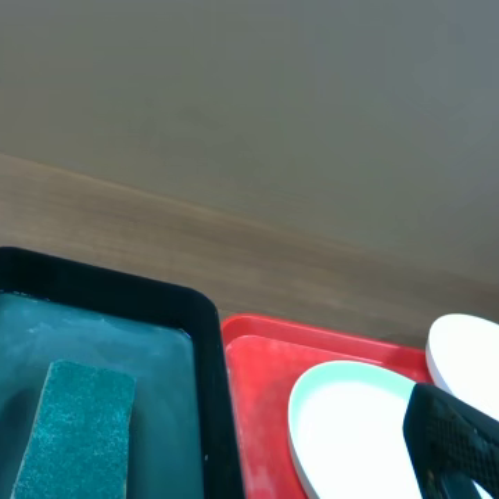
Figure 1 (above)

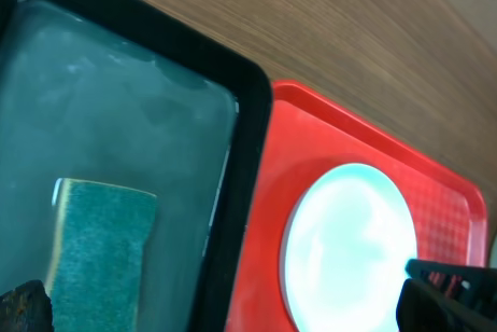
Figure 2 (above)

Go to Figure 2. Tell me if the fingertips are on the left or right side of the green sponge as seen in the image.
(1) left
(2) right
2
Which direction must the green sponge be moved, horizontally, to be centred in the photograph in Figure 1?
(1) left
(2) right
2
